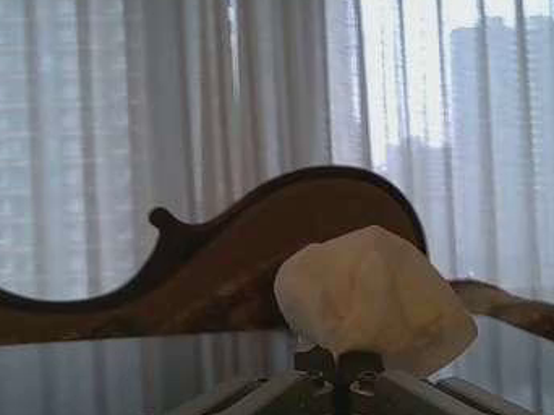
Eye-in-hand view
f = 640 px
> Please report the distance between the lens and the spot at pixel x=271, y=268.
167 cm from the camera.
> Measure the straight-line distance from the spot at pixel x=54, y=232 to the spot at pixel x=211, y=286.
Straight line: 92 cm.
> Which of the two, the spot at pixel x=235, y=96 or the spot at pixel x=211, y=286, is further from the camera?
That's the spot at pixel x=235, y=96.
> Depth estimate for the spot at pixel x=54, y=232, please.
Approximately 245 cm.
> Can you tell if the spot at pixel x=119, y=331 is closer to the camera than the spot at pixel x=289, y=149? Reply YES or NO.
YES
